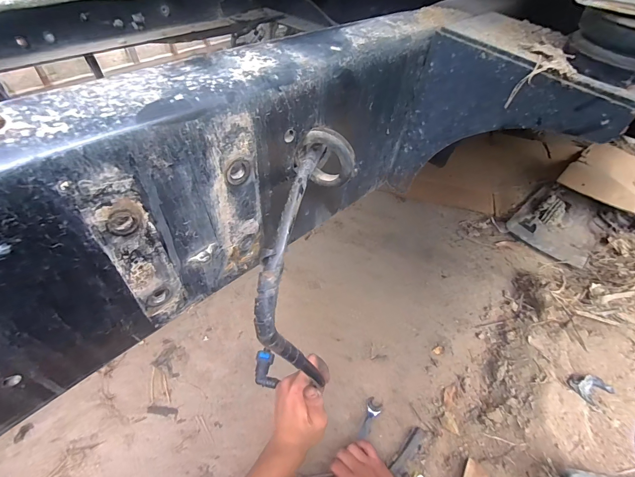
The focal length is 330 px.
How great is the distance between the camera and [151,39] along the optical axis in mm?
777

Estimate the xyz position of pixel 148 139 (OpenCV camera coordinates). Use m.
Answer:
(-0.084, -0.049, 0.165)

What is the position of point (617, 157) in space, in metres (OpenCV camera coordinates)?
(1.275, -0.346, 1.407)

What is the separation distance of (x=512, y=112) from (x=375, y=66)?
0.361 ft

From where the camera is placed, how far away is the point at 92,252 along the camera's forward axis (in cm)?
17.8

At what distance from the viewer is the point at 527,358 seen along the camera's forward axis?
2.496 ft

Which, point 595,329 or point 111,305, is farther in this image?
point 595,329

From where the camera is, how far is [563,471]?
561 millimetres

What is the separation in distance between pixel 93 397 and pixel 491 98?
0.928 meters

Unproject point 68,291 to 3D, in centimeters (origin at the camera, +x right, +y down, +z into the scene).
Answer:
(-13.6, 2.9, 18.1)

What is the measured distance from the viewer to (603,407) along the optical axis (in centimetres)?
65.7

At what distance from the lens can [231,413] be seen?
714 mm

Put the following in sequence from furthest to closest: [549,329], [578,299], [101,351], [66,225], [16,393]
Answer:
[578,299], [549,329], [101,351], [16,393], [66,225]

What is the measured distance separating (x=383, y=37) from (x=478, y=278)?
2.936 ft

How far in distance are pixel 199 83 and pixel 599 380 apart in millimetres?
918

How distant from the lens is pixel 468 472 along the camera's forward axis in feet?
2.022

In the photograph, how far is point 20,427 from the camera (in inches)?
27.27

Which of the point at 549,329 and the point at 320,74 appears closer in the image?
the point at 320,74

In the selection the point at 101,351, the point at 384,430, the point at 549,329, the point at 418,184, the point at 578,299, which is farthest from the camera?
the point at 418,184

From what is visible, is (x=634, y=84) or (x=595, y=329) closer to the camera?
(x=634, y=84)

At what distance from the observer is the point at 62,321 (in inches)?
7.42

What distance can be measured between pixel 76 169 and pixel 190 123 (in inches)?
2.25

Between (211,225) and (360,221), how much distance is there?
0.950 metres
